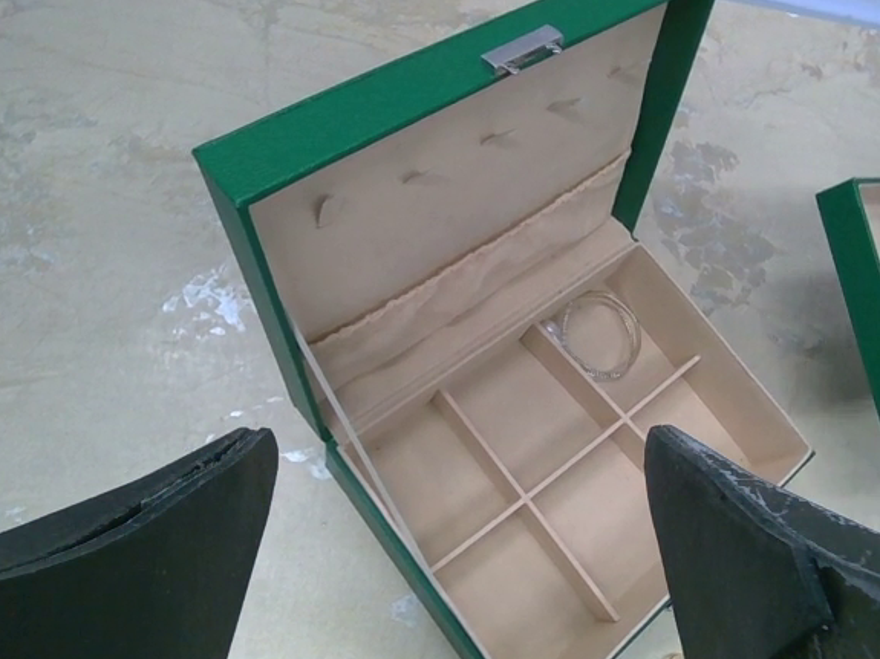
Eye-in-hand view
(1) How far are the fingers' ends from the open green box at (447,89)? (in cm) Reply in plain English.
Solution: The distance separating the open green box at (447,89) from the fingertips is 12.5 cm.
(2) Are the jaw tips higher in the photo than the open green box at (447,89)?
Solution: No.
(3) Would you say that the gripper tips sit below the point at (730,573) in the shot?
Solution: No.
